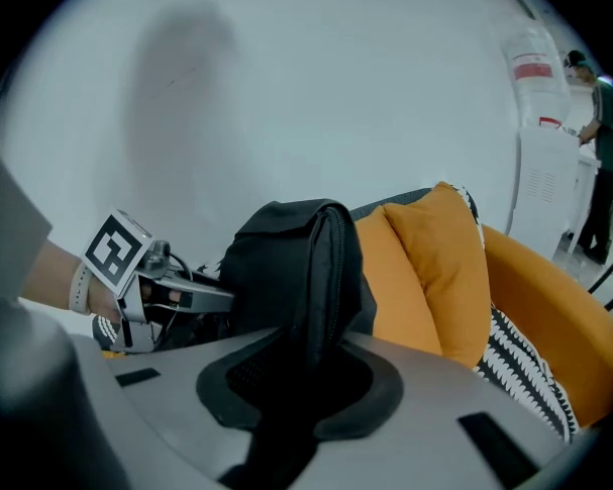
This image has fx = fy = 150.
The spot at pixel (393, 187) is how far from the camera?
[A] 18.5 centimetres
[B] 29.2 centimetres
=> B
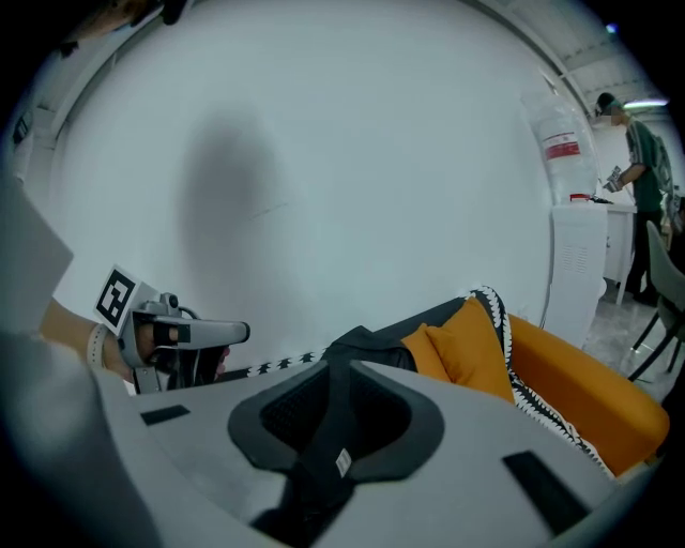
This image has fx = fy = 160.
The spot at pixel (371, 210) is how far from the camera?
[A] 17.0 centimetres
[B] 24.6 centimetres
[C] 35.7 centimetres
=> C
